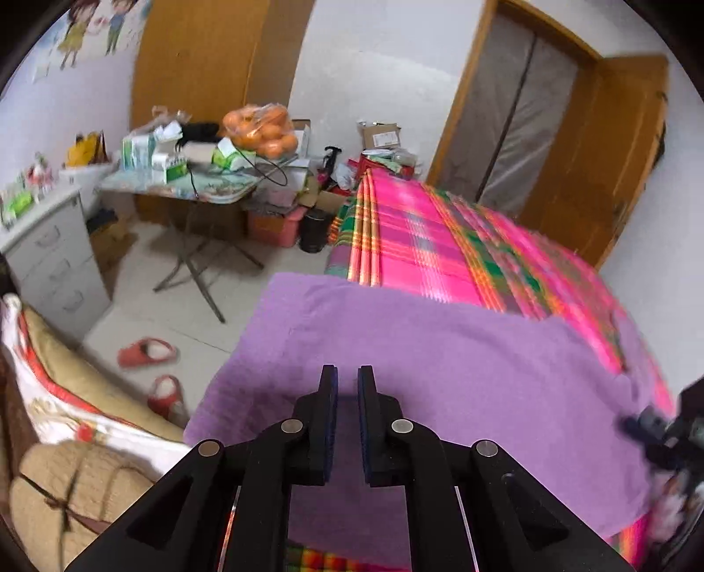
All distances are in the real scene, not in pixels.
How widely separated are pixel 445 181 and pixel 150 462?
6.834ft

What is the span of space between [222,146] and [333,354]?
0.87 meters

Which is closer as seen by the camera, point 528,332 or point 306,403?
point 306,403

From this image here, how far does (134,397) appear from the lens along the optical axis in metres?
0.65

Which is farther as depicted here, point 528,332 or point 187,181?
point 187,181

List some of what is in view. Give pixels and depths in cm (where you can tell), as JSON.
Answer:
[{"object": "purple fleece cloth", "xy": [440, 374], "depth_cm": 16.7}, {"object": "pink plaid sheet", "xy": [418, 247], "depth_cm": 31.1}, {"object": "folding table", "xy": [185, 189], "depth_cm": 57.4}, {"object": "wooden door", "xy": [616, 154]}]

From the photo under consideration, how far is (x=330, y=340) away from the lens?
16.3 centimetres

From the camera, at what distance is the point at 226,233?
1309 mm

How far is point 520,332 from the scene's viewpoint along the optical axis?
0.21 m

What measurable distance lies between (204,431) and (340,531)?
77 mm

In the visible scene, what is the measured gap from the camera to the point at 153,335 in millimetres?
847

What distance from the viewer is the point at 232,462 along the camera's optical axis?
0.07 m

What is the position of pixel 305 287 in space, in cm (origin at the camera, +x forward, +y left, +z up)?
(18.1, 3.1, 1.0)

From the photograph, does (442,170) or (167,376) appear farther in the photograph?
(442,170)

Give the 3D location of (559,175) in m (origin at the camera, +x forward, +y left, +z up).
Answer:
(1.224, -1.352, 0.821)

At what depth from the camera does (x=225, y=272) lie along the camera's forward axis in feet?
3.94

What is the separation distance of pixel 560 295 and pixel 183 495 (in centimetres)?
48.8

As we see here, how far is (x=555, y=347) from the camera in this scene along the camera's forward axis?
21.7cm
